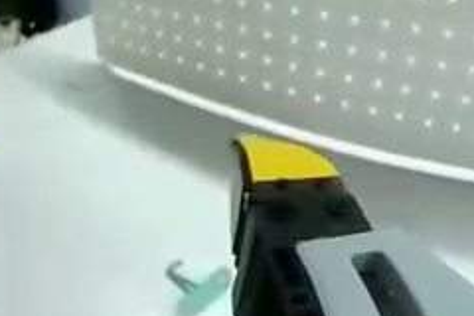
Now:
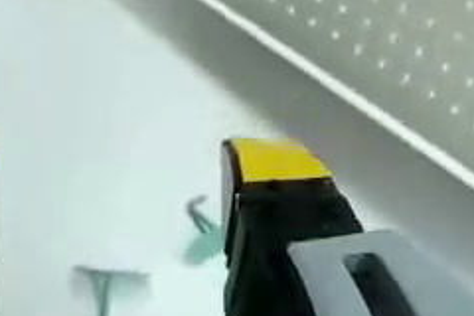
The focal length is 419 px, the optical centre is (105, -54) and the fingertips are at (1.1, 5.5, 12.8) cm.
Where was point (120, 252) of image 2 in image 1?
out of view
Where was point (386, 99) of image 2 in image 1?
[331, 128]
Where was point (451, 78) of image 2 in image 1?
[386, 91]
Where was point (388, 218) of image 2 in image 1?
[387, 220]
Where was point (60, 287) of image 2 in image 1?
out of view
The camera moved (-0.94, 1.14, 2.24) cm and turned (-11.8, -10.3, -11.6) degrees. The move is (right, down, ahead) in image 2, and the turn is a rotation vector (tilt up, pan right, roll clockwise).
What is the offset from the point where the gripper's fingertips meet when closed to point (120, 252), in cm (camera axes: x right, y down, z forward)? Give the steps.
Same point in image 1: out of view, so can't triangulate
Depth ≈ 19.6 cm
Right of the camera ≈ 0.9 cm
Down from the camera ≈ 17.8 cm
From the fingertips = (right, down, depth) - fingertips = (0.9, 17.8, 19.6) - (1.1, 5.5, 12.8) = (-0.2, 12.3, 6.8) cm
Would the fingertips close on that exact spot? no
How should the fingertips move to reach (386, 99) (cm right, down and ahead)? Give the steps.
Same point in image 1: (331, 128)
Lens distortion: too large to triangulate
Depth ≈ 26.6 cm
Right of the camera ≈ 22.7 cm
Down from the camera ≈ 12.4 cm
From the fingertips = (right, down, depth) - fingertips = (22.7, 12.4, 26.6) - (1.1, 5.5, 12.8) = (21.6, 6.9, 13.8) cm
Would the fingertips close on that exact spot? no
